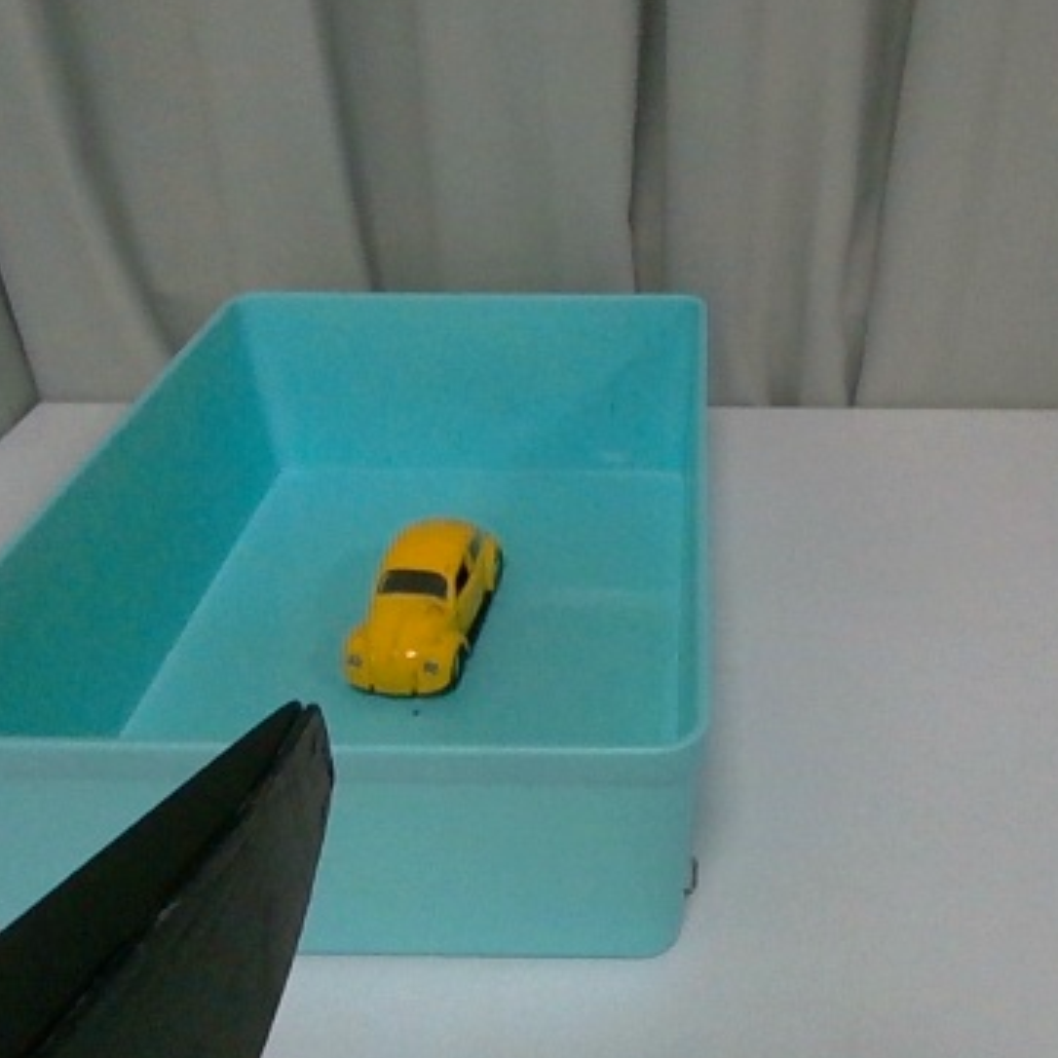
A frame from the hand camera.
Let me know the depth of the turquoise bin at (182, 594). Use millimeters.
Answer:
Somewhere near 506 millimeters.
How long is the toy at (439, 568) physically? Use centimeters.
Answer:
My estimate is 7.8 centimeters.
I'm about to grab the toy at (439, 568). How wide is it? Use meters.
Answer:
Maybe 0.044 meters.
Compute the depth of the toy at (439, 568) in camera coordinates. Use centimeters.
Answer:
About 46.8 centimeters from the camera.
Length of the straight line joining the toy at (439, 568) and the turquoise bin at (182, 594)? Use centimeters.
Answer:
Roughly 12.7 centimeters.
